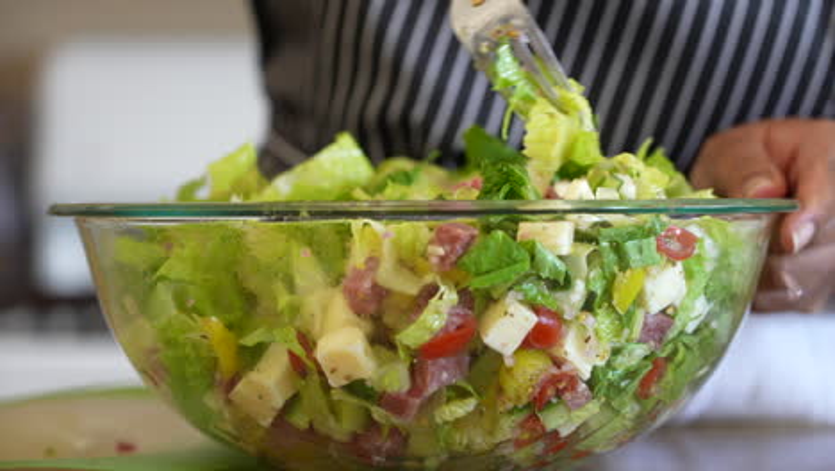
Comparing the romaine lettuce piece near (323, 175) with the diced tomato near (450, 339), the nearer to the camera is the diced tomato.
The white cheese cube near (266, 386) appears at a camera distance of 511 mm.
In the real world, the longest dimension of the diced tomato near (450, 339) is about 21 mm.
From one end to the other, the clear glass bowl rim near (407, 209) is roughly 248 mm.
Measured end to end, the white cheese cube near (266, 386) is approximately 28 mm.
